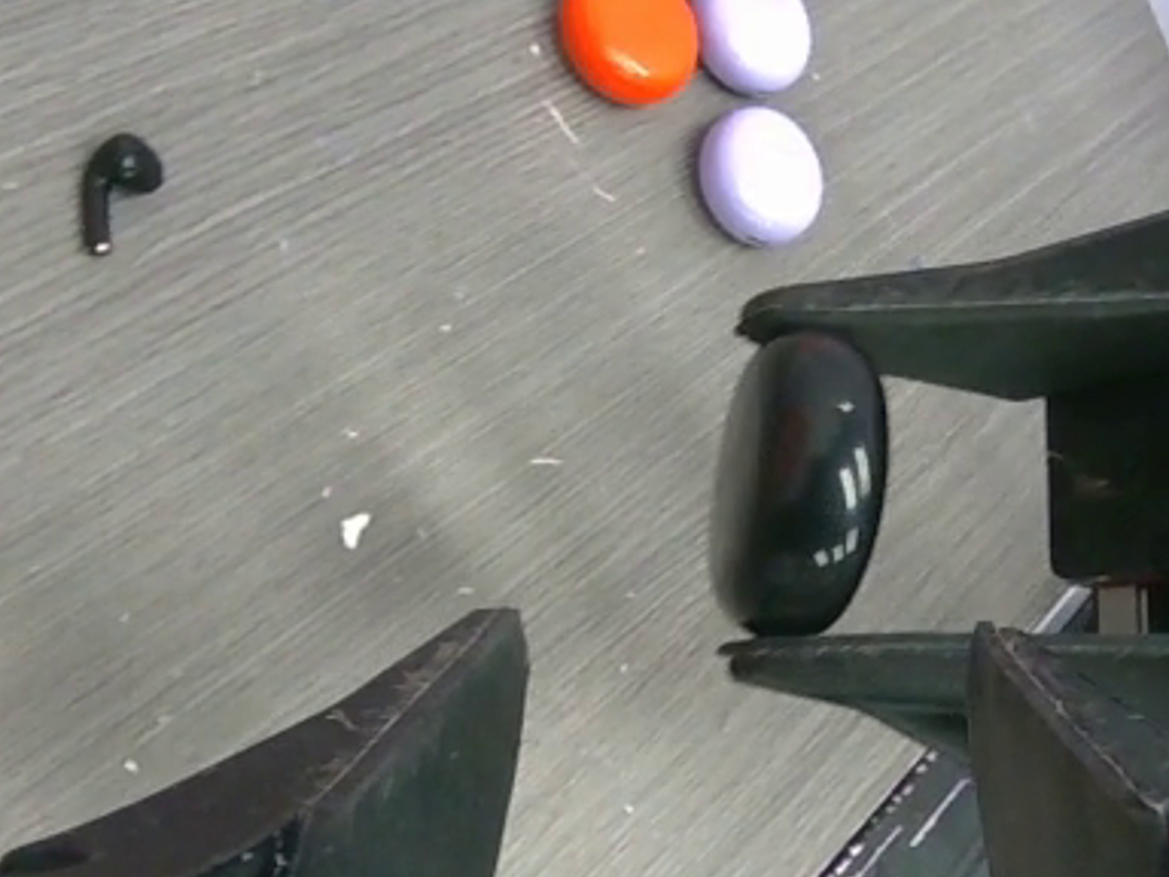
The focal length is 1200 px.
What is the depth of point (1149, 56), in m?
0.620
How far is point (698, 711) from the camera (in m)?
0.397
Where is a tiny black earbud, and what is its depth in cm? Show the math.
Location: (126, 162)
Endpoints: (82, 224), (147, 143)
Size in the image = √((147 − 82)² + (224 − 143)²) = 104 px
Physical size ≈ 2.6 cm
Depth = focal length × physical size / size in the image = 1200 × 2.6 / 104 = 30.0 cm
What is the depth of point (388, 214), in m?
0.351
